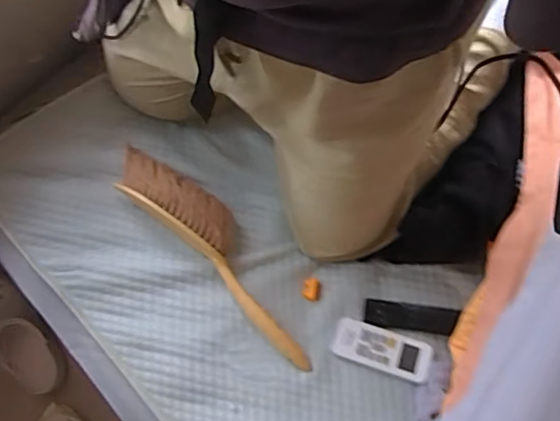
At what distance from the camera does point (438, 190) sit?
2.591 ft

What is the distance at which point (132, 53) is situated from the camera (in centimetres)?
69.8

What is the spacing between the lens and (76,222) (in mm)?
817

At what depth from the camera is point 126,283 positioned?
78.3 cm

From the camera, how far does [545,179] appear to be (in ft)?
2.360

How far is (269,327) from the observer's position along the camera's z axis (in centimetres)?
75.8

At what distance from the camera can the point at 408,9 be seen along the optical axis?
384 mm

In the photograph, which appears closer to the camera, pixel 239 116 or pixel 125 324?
pixel 125 324

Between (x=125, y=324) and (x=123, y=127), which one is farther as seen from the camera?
(x=123, y=127)

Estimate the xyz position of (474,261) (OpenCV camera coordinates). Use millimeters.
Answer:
(260, 68, 758)

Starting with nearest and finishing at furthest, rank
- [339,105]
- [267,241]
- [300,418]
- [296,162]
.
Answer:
[339,105] < [296,162] < [300,418] < [267,241]

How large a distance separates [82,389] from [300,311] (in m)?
0.548

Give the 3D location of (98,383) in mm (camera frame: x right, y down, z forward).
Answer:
(-239, 228, 751)

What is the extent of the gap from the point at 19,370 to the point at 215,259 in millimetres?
544

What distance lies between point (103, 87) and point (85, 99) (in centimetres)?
3.3

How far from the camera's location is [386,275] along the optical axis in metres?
0.819

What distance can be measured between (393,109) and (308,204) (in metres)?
0.227

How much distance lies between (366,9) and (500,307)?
39.9cm

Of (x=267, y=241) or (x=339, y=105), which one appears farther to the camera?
(x=267, y=241)

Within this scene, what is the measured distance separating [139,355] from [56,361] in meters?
0.425

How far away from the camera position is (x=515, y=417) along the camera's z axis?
0.517 m

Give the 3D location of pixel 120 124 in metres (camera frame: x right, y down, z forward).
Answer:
(-0.242, -0.130, 0.862)

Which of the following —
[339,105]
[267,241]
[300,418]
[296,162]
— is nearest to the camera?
[339,105]
